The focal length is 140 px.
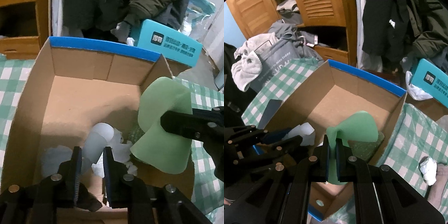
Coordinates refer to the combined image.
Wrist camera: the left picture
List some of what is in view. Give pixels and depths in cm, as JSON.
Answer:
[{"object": "open cardboard box", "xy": [68, 101], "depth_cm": 28.2}, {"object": "teal carton", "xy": [169, 49], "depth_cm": 51.8}]

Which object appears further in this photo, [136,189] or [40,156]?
[40,156]

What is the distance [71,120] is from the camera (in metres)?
0.264

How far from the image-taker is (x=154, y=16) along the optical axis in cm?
42.3

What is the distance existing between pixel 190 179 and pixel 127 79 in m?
0.249

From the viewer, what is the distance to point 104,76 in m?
0.314

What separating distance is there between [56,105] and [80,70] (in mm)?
94

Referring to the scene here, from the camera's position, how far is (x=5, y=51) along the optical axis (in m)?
0.587

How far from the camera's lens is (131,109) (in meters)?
0.310

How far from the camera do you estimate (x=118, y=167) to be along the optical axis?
9.1 centimetres

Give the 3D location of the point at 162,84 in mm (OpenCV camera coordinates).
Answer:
(54, -29, 139)

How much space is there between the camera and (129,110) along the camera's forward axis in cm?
30.6

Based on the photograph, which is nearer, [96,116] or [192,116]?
[192,116]

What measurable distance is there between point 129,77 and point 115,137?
0.510 ft

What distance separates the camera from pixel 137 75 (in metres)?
0.310

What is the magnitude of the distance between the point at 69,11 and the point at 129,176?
55.0 cm

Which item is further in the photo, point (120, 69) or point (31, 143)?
point (120, 69)

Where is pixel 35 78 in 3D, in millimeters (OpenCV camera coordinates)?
(-116, -52, 189)
